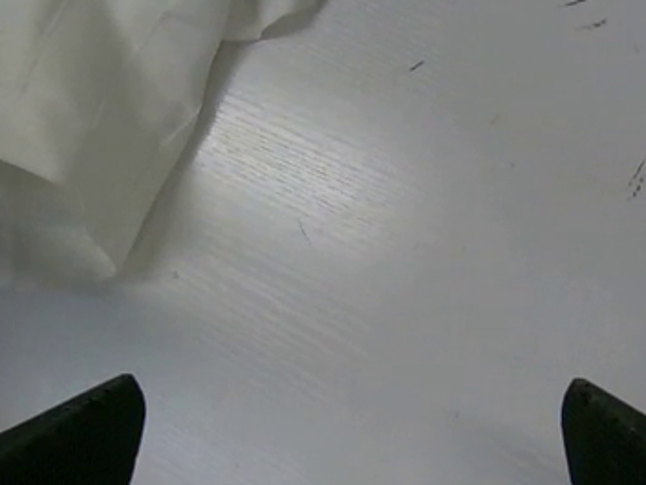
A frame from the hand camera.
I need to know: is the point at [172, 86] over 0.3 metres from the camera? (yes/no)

yes

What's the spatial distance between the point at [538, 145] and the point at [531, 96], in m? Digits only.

0.024

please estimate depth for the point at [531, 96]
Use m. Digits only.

0.339

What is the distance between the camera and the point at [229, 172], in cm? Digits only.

37.4

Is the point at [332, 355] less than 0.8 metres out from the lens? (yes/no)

yes

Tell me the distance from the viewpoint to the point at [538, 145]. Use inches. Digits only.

13.2

